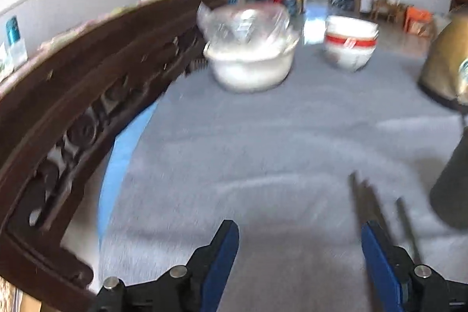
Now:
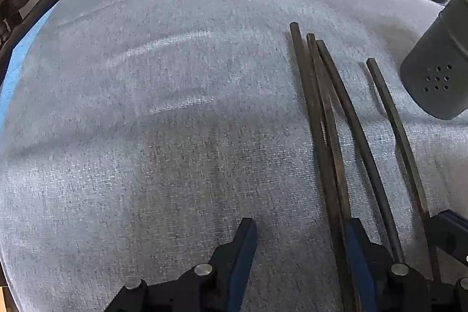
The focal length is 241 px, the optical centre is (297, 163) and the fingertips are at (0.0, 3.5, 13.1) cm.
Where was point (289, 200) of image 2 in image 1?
[345, 295]
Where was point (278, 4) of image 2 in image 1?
[340, 153]
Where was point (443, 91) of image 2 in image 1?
[460, 207]
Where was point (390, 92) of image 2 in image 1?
[420, 216]
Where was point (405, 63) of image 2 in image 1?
[433, 189]
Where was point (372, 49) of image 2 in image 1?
[409, 184]
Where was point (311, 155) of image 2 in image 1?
[363, 265]
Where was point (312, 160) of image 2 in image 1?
[363, 269]
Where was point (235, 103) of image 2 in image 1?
[316, 230]
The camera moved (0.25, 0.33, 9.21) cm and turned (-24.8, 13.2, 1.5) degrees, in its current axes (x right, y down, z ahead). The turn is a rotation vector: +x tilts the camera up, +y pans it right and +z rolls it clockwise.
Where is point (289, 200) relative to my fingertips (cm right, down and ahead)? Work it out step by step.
Match in image 1: (345, 295)
Lens distortion: too large to triangulate
Depth by eye ≈ 13.3 cm
Right of the camera = (x − centre x) × depth ÷ focal length = (289 − 297) × 13.3 ÷ 241 = -0.4 cm
Down from the camera = (y − centre y) × depth ÷ focal length = (200 − 163) × 13.3 ÷ 241 = 2.0 cm
From the fingertips = (right, down, depth) − fingertips = (-0.4, 2.0, 13.3) − (0.0, 3.5, 13.1) = (-0.4, -1.5, 0.2) cm
Would the fingertips close on that exact spot? maybe
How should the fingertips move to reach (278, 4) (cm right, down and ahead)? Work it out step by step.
Match in image 1: (340, 153)
Lens distortion: too large to triangulate
Depth by eye ≈ 19.5 cm
Right of the camera ≈ -1.9 cm
Down from the camera ≈ -15.2 cm
From the fingertips = (right, down, depth) − fingertips = (-1.9, -15.2, 19.5) − (0.0, 3.5, 13.1) = (-1.9, -18.7, 6.4) cm
Would the fingertips close on that exact spot? no
